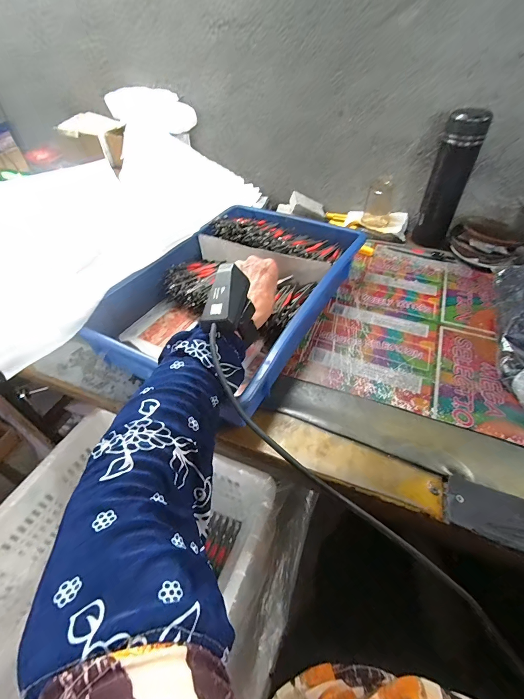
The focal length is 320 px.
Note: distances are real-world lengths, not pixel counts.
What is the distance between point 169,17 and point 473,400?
2.886 feet

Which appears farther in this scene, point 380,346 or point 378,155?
point 378,155

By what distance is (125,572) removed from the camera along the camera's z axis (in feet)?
0.520

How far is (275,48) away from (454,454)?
756mm

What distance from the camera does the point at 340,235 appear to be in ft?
1.959

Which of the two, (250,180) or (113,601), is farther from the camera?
(250,180)

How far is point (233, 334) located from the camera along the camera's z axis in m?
0.316

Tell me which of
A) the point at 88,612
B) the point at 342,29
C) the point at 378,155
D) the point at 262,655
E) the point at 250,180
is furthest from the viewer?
the point at 250,180

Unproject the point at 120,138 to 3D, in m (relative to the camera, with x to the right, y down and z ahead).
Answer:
(-0.326, -0.485, 0.727)

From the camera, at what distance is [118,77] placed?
0.744m

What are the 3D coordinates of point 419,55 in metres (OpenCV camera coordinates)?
(0.267, -0.497, 0.535)

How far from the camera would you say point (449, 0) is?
1.534 ft

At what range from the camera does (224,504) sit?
2.109 feet

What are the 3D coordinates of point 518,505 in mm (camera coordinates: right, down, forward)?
(250, 153, 309)

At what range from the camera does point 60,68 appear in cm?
76.8

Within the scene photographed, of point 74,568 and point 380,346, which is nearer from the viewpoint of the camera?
point 74,568

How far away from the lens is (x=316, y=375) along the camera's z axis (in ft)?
1.448

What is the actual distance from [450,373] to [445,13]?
1.780ft

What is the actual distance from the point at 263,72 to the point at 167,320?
1.788ft

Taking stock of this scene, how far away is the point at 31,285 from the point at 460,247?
0.802 metres

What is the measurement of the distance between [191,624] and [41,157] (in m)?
1.136

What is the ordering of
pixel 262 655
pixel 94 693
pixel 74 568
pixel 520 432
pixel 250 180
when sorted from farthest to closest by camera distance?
pixel 250 180 → pixel 262 655 → pixel 520 432 → pixel 74 568 → pixel 94 693

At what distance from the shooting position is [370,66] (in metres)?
0.569
